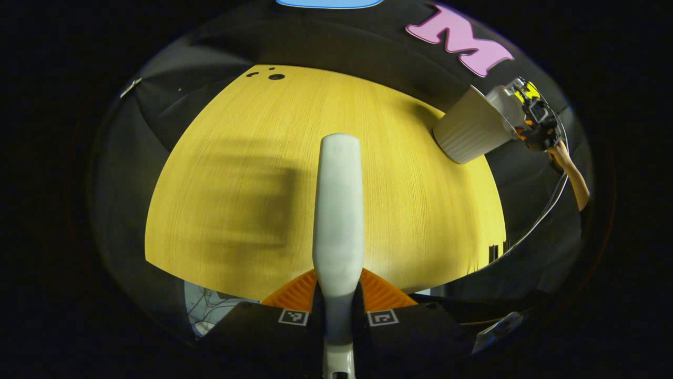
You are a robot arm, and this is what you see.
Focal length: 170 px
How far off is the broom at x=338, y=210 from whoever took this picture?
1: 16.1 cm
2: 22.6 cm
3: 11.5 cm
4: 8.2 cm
3
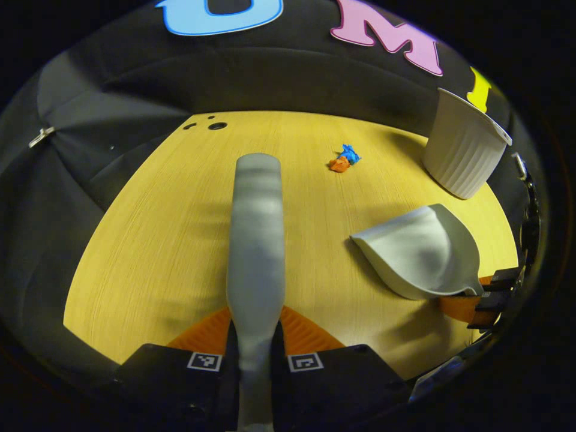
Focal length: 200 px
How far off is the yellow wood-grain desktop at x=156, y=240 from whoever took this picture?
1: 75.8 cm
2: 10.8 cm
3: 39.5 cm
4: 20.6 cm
4
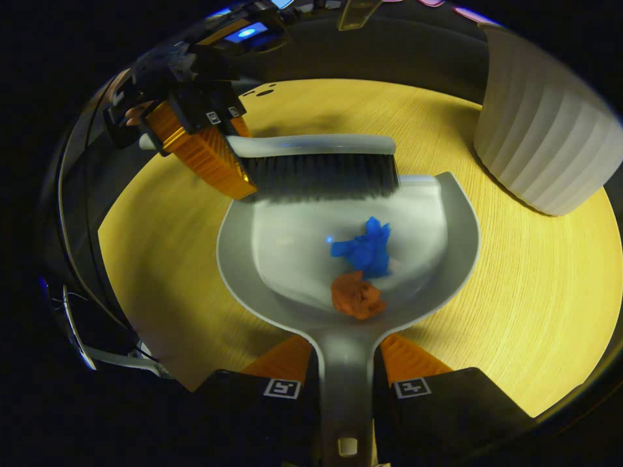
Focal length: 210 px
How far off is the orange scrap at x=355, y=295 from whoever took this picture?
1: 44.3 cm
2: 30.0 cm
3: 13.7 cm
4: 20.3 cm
3
